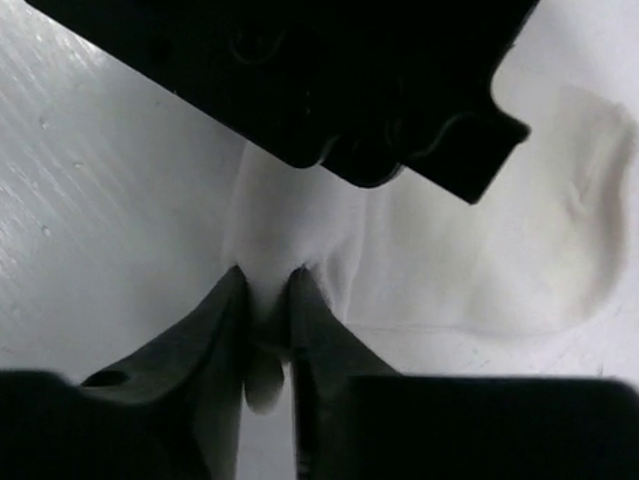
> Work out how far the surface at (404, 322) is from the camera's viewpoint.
18.2 centimetres.
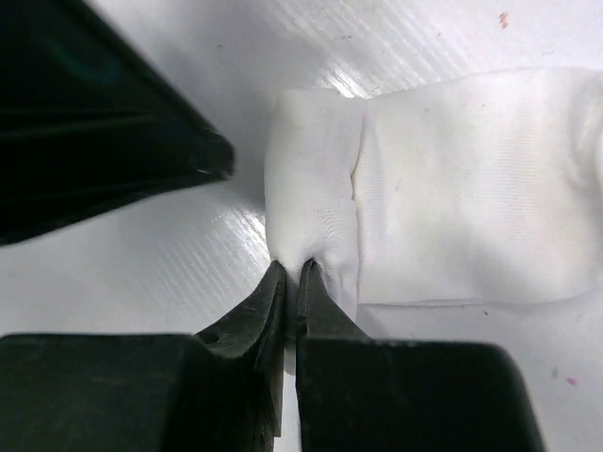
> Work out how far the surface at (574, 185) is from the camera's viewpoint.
13.8 centimetres.
